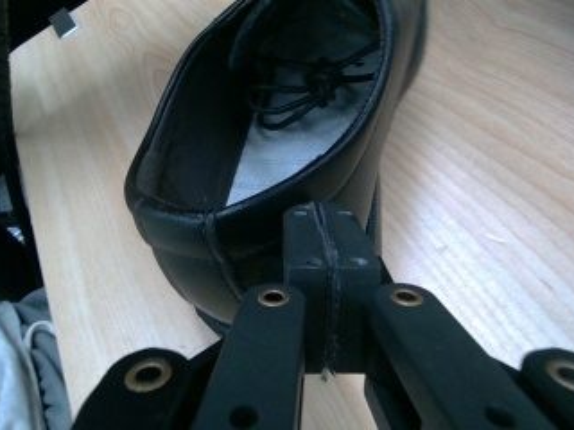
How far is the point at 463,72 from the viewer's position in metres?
0.21

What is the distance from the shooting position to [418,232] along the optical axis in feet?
0.59

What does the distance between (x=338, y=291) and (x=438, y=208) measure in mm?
122

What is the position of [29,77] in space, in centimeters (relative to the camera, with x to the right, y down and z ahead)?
(-23.8, -12.7, 35.7)

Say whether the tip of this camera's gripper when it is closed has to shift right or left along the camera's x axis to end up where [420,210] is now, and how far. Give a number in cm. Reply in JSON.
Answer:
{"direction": "right", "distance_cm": 5.5}

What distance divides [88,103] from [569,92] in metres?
0.32

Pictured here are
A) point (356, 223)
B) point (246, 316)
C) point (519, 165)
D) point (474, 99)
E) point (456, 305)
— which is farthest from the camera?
point (474, 99)

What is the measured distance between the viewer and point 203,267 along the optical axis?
0.361 feet

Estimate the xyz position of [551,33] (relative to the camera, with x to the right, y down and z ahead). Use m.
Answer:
(0.144, -0.099, 0.211)

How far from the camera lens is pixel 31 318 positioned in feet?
0.91

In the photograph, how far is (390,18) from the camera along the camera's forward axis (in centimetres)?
12.4

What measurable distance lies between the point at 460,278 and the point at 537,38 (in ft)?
0.48

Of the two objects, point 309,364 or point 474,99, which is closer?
point 309,364

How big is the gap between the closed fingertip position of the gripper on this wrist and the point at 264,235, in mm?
16

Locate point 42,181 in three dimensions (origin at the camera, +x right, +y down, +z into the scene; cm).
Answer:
(-17.7, -2.4, 27.9)

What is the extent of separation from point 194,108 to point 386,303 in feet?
0.51

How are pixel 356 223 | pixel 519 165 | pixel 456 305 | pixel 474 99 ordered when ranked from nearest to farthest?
pixel 356 223, pixel 456 305, pixel 519 165, pixel 474 99

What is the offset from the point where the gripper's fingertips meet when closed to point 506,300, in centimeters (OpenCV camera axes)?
(8.0, 2.8, 4.4)

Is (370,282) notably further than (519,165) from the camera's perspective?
No

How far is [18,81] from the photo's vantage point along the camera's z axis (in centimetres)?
35.9

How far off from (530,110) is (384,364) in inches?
7.01

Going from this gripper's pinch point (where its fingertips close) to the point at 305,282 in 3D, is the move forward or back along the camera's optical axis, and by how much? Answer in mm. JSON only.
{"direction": "back", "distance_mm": 34}

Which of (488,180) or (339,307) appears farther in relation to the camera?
(488,180)

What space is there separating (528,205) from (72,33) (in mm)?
412

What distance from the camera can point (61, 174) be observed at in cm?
27.5

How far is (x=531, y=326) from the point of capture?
5.87 inches

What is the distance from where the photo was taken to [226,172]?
0.22 meters
